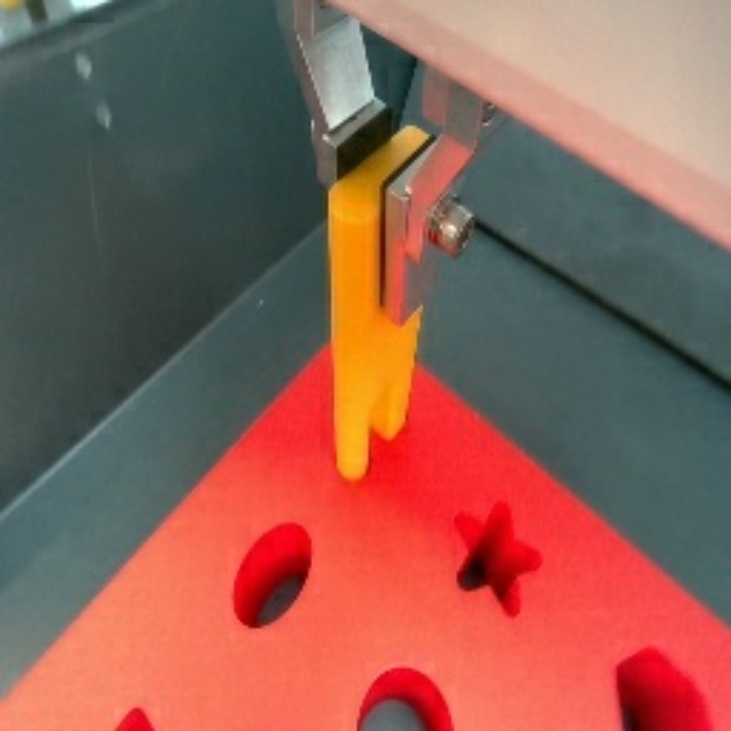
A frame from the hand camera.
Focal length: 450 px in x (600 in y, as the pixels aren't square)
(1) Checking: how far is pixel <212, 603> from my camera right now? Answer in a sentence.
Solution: The camera's distance to pixel <212, 603> comes out to 17.8 centimetres.
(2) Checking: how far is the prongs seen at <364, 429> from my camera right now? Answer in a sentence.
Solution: The camera's distance to the prongs seen at <364, 429> comes out to 18.5 centimetres.
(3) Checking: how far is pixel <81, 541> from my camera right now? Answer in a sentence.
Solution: The camera's distance to pixel <81, 541> comes out to 24.1 centimetres.
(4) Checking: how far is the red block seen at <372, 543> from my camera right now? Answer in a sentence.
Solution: The camera's distance to the red block seen at <372, 543> comes out to 19.2 centimetres.
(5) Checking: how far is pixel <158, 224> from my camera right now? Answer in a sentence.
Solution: The camera's distance to pixel <158, 224> comes out to 27.8 centimetres.
